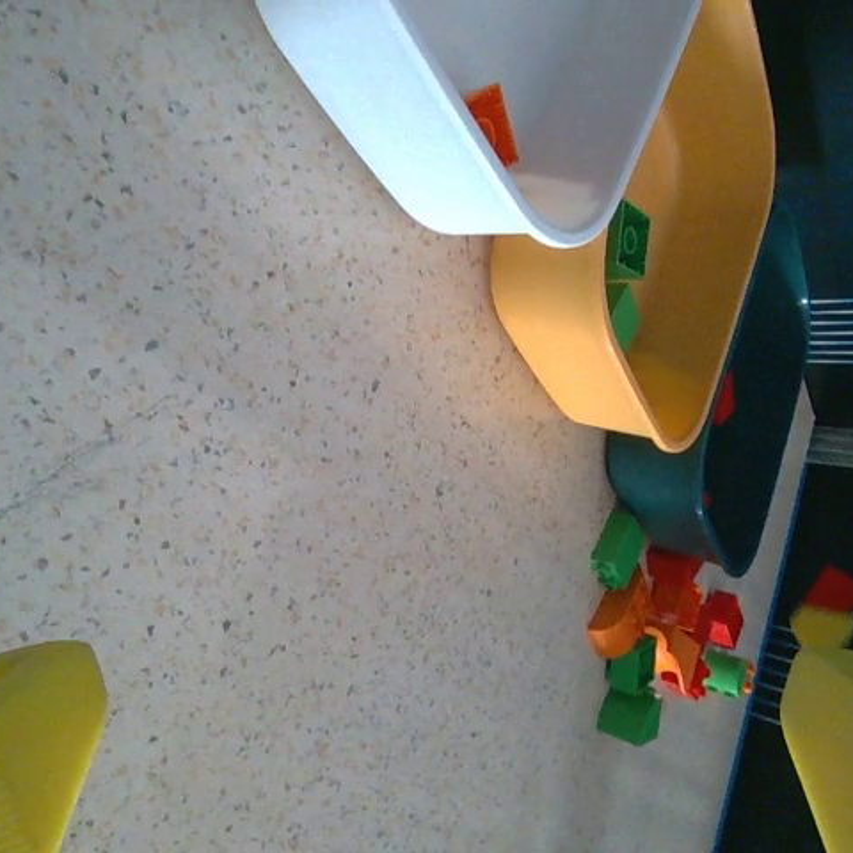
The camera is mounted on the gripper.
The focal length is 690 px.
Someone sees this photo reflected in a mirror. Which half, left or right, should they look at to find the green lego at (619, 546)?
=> left
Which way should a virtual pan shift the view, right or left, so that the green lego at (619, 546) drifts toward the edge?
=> left
